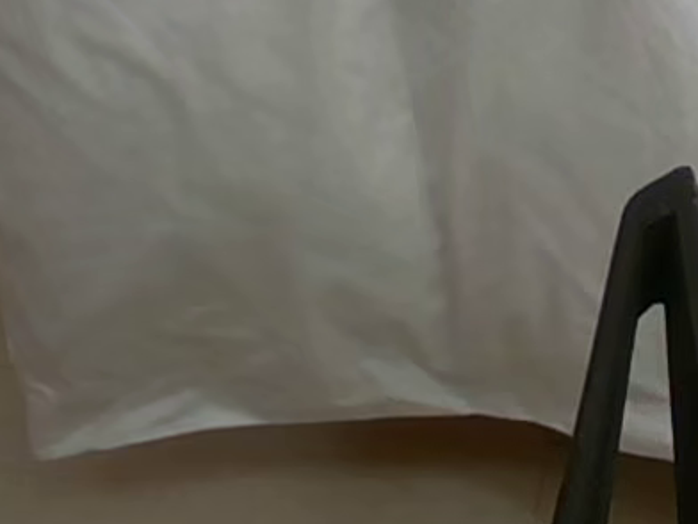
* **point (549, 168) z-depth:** 65.4 centimetres
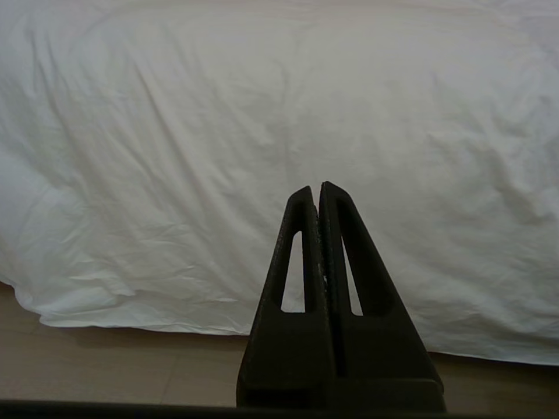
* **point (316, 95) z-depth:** 46.4 centimetres
